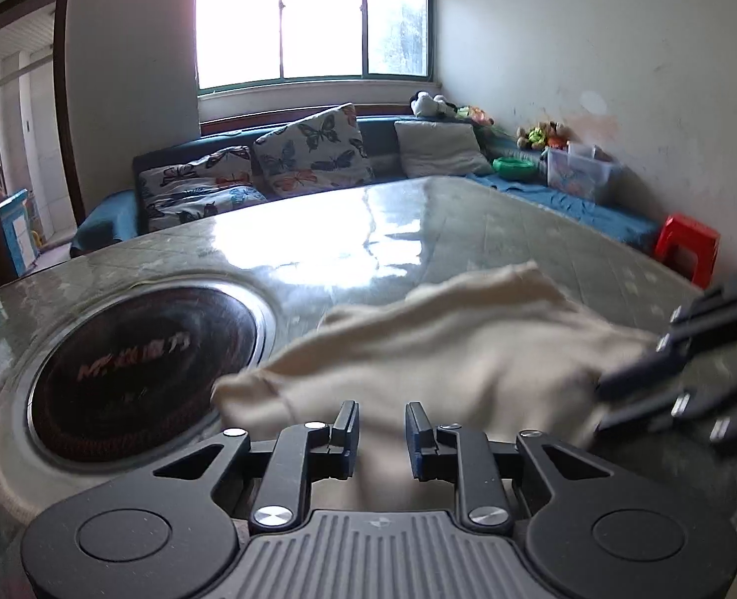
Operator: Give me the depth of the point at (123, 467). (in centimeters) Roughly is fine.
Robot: 17 centimeters.
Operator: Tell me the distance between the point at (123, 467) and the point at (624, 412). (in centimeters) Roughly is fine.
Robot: 28 centimeters.
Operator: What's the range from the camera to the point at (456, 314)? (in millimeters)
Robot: 260 millimeters.
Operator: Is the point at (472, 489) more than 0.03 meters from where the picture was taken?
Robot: Yes.
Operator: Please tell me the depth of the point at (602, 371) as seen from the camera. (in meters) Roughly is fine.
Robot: 0.20 meters.
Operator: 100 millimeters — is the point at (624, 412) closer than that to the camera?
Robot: No.
